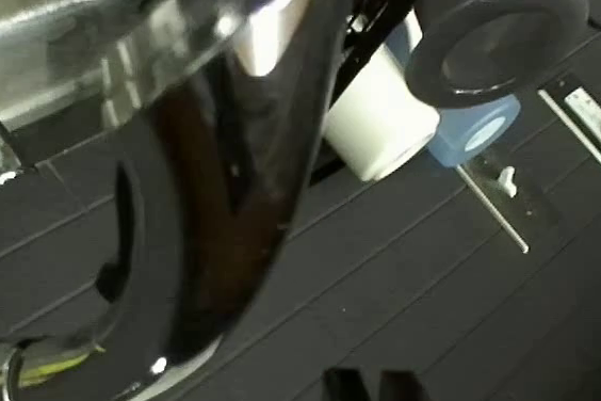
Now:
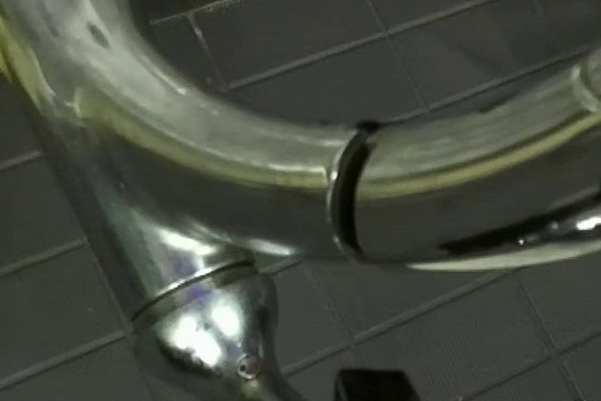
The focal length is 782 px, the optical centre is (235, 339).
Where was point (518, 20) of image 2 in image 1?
hidden
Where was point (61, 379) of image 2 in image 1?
out of view
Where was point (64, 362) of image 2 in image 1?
out of view
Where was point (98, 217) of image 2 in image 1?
out of view
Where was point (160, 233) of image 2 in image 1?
out of view
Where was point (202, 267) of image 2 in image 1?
out of view
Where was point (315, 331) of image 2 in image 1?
out of view
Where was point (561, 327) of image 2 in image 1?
out of view
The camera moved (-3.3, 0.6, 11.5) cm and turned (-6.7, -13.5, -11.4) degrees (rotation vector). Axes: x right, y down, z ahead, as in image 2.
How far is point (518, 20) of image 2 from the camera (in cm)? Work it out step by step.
In image 1: hidden, so can't triangulate
Depth by eye ~ 44.7 cm
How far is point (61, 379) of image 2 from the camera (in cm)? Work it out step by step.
In image 1: out of view, so can't triangulate
Depth by eye ~ 35.2 cm
